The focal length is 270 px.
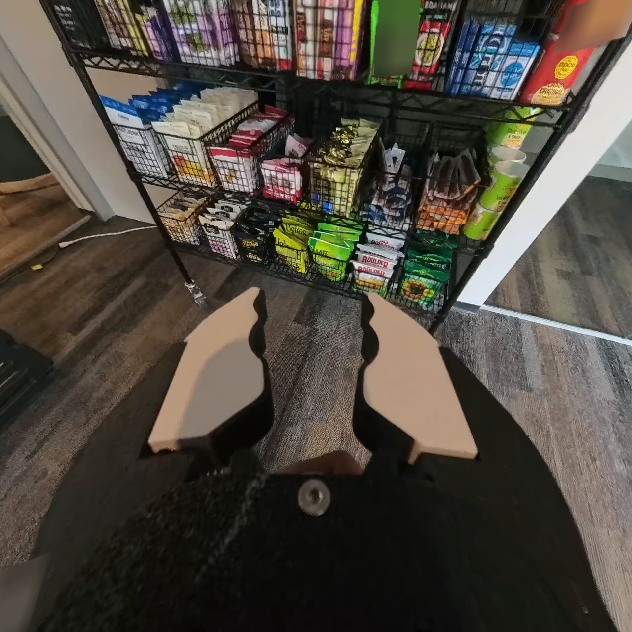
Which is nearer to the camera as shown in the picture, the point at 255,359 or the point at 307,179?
the point at 255,359

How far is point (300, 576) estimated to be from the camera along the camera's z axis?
0.040 metres

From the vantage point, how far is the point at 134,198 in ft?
5.910

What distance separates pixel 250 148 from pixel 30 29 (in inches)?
56.22

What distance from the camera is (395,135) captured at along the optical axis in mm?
914

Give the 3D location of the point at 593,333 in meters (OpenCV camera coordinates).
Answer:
(1.498, 0.097, 1.429)

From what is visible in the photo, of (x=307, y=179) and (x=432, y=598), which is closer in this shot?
(x=432, y=598)

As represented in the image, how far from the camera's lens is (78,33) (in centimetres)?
65.0

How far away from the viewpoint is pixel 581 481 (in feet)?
3.335

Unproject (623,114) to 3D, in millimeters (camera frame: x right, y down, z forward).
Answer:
(894, -584, 770)

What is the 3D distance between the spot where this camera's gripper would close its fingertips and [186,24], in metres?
0.799

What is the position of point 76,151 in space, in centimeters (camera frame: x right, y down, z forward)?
(-148.1, -101.7, 164.0)

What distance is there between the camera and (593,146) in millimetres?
841

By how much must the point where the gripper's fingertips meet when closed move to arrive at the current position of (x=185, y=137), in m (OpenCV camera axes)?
(-0.369, -0.495, 0.611)

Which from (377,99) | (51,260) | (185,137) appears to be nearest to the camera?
(377,99)

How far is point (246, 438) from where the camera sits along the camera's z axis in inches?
2.68

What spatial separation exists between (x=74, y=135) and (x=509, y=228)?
2358 mm

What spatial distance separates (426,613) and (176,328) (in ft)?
5.121

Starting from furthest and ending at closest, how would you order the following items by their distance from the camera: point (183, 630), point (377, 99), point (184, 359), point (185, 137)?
point (185, 137) > point (377, 99) > point (184, 359) > point (183, 630)

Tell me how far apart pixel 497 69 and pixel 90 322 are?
1.856 meters

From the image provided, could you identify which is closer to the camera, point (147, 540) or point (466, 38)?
point (147, 540)

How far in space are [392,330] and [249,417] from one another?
5.9 centimetres

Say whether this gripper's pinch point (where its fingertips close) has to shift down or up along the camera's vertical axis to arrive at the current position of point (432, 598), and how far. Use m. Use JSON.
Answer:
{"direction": "down", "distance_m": 0.052}

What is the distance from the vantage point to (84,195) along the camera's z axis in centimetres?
180.0

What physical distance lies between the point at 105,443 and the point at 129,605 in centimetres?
3.4

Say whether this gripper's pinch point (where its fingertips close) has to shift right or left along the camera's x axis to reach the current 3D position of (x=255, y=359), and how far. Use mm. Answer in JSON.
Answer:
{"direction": "left", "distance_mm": 18}

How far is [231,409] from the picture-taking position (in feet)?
0.223
